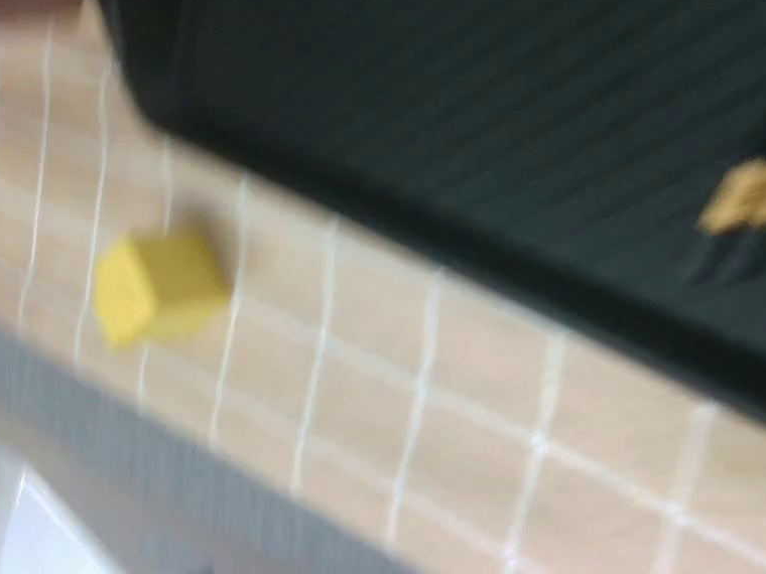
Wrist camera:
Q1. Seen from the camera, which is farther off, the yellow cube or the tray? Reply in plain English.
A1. The yellow cube is further.

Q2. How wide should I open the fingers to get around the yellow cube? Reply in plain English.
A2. 2.1 inches

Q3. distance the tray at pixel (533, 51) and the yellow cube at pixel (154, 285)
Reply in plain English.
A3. approx 7.5 inches

